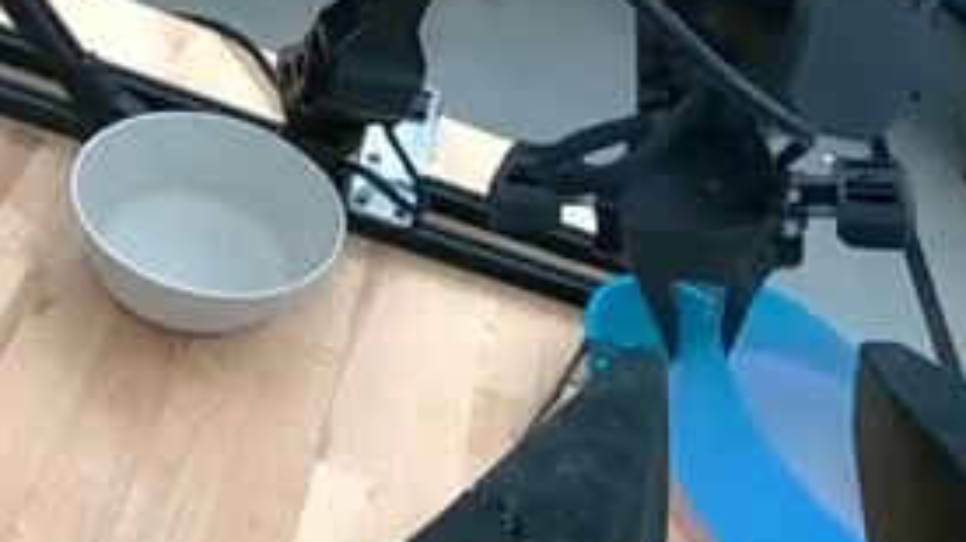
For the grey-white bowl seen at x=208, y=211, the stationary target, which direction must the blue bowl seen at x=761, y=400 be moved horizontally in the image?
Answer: left
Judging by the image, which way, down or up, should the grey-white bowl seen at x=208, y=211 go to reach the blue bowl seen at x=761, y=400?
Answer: down
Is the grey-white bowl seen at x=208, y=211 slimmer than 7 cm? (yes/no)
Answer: no
